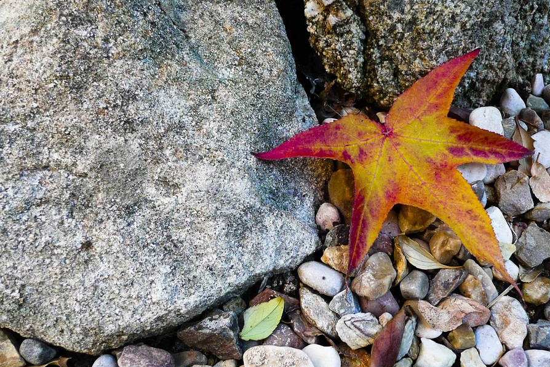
Operator: Determine whether the curled dry leaf at <386, 352> is positioned at a distance of less than 400 millimeters from the camera. (yes/no)
Robot: Yes
Operator: Judging from the image, how far is the curled dry leaf at <386, 352> from the maple leaf at <412, 162>?
Robot: About 90 millimeters
Operator: dist the point at <137, 298> to the gray rock at <215, 335>?
Robot: About 39 millimeters
